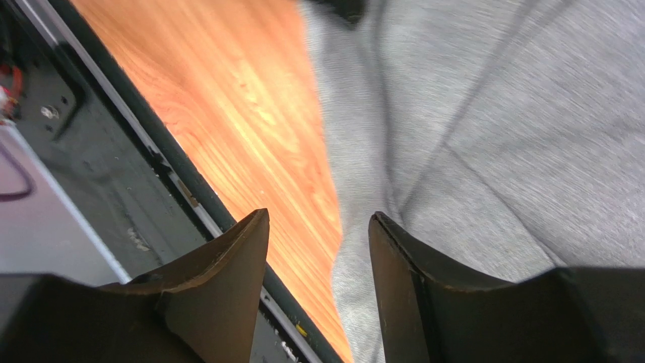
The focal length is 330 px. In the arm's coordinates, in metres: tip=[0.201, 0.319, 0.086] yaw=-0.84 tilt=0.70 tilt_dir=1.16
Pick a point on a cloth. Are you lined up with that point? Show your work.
Cloth: pixel (482, 91)
Where the gripper would land if lowered vertically: (356, 178)
Error right in the image ≈ 0.071 m
Error up in the image ≈ 0.056 m
Image right, in the arm's axes = (cos(yaw), sin(yaw)) = (cos(-0.84), sin(-0.84)) = (0.667, -0.745)
Image up, in the arm's axes = (-sin(yaw), cos(yaw)) = (0.745, 0.667)
Move = error right · image right + error up · image up = 0.071 · (0.667, -0.745) + 0.056 · (0.745, 0.667) = (0.089, -0.016) m
New position = tip + move = (0.201, 0.319) + (0.089, -0.016) = (0.290, 0.303) m
Distance to move = √(0.089² + (-0.016)²) = 0.090 m
Lined up (within 0.02 m)? 0.090 ≥ 0.02, so no
